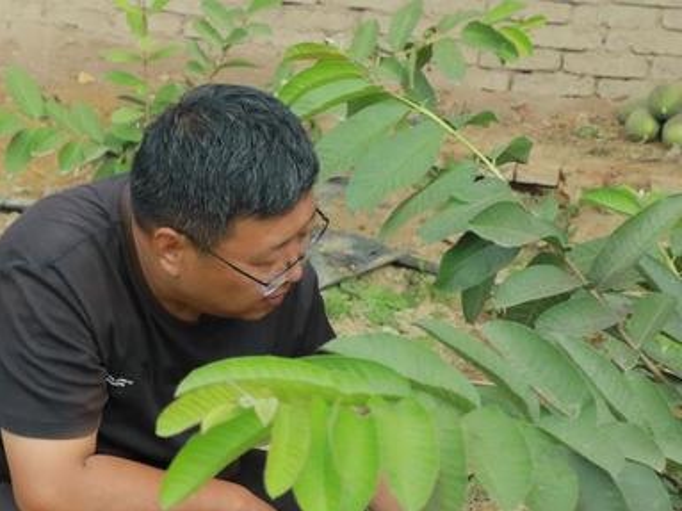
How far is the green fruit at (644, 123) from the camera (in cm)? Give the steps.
Edge pixels: (623, 125), (660, 125)
Real size ≈ 13.9 cm
Apparent size = 660 - 623 = 37 px
Focal length ≈ 1640 px
Depth = focal length · real size / apparent size = 1640 · 13.9 / 37 = 616.1 cm
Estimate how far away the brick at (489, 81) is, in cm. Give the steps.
Edge pixels: (462, 81), (509, 84)
Real size ≈ 18.6 cm
Apparent size = √((509 - 462)² + (84 - 81)²) = 47 px
Depth = focal length · real size / apparent size = 1640 · 18.6 / 47 = 649.0 cm
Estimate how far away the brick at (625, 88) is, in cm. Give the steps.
Edge pixels: (597, 87), (652, 88)
Real size ≈ 22.1 cm
Apparent size = √((652 - 597)² + (88 - 87)²) = 55 px
Depth = focal length · real size / apparent size = 1640 · 22.1 / 55 = 659.0 cm
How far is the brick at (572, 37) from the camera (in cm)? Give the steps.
Edge pixels: (534, 36), (601, 38)
Real size ≈ 26.1 cm
Apparent size = √((601 - 534)² + (38 - 36)²) = 67 px
Depth = focal length · real size / apparent size = 1640 · 26.1 / 67 = 638.9 cm
